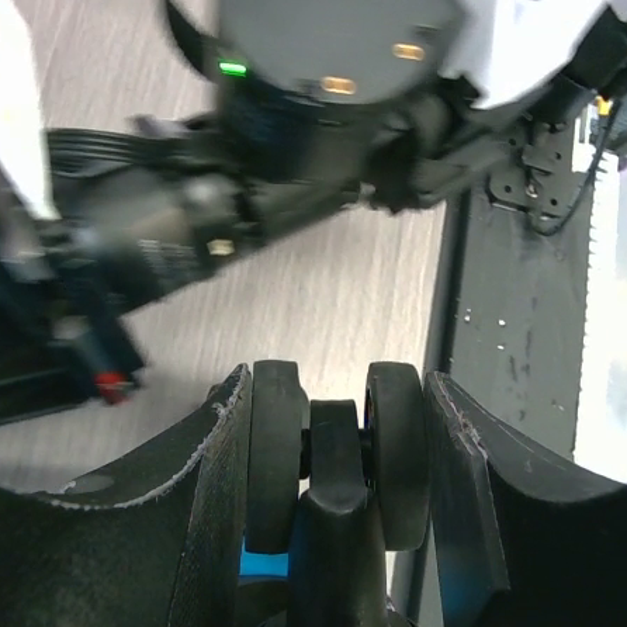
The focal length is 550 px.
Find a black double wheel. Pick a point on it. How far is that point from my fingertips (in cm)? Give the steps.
Where the fingertips would meet: pixel (347, 377), depth ≈ 14.9 cm
Black double wheel: pixel (280, 447), depth ≈ 12.9 cm
Forward = object depth - fingertip depth = 12.9 - 14.9 = -2.0 cm
Right of the fingertips ≈ -1.5 cm
Down from the fingertips ≈ 1.4 cm
Straight-line distance = √(forward² + right² + down²) = √((-2.0)² + (-1.5)² + 1.4²) = 2.9 cm
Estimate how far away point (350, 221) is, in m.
0.393
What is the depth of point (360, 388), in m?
0.373
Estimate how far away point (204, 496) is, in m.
0.083
